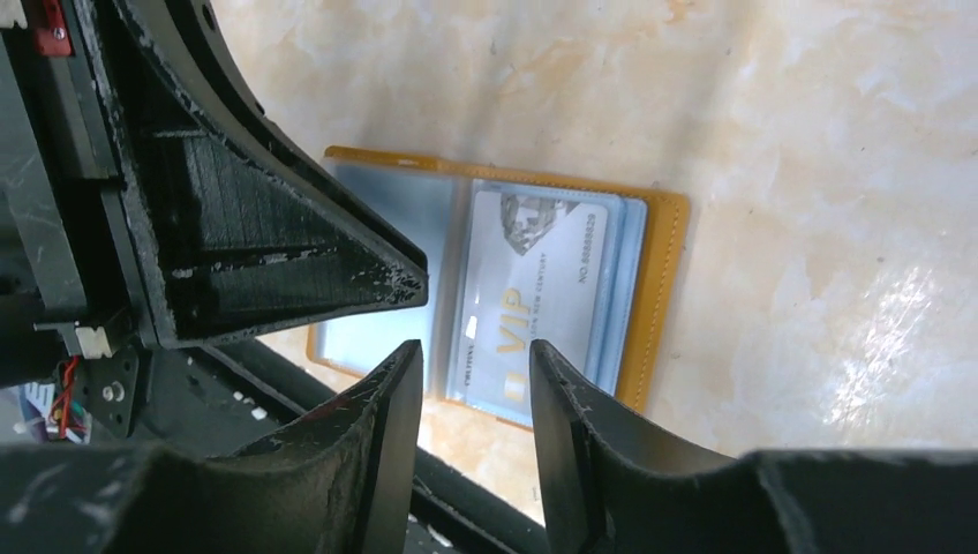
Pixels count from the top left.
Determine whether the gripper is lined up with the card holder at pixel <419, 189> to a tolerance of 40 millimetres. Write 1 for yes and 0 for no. 1
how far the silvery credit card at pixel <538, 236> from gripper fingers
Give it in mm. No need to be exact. About 58 millimetres
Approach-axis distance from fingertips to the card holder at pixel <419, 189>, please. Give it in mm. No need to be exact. About 88 millimetres
